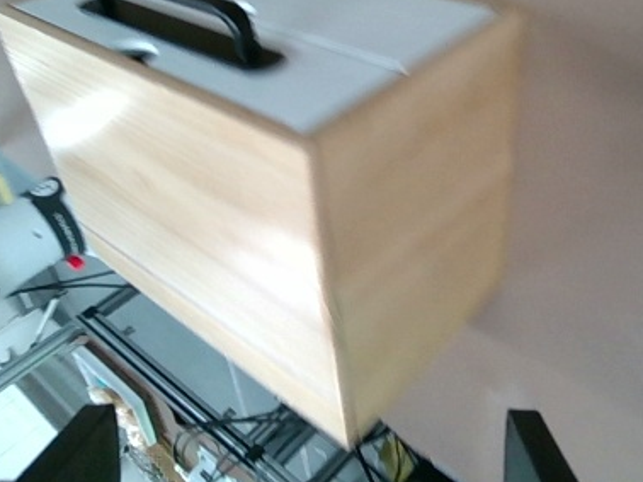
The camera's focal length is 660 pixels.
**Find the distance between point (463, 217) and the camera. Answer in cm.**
47 centimeters

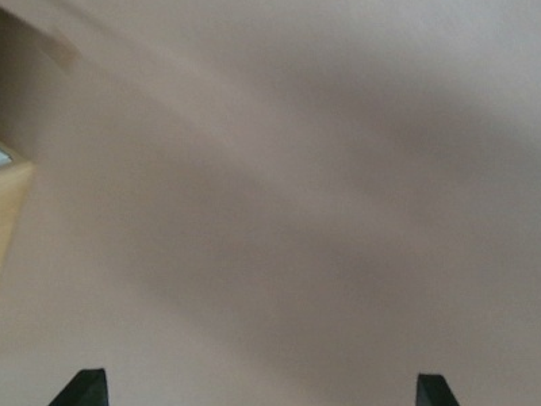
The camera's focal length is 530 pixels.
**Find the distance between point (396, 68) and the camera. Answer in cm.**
34 centimeters

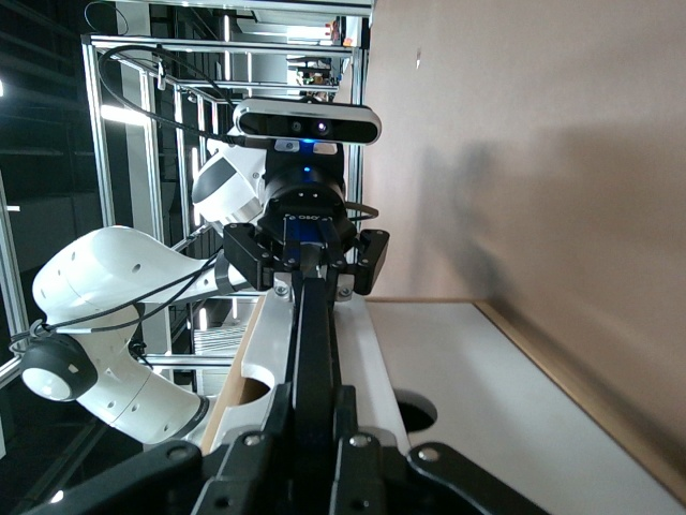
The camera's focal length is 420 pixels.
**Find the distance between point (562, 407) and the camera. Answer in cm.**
21 centimeters

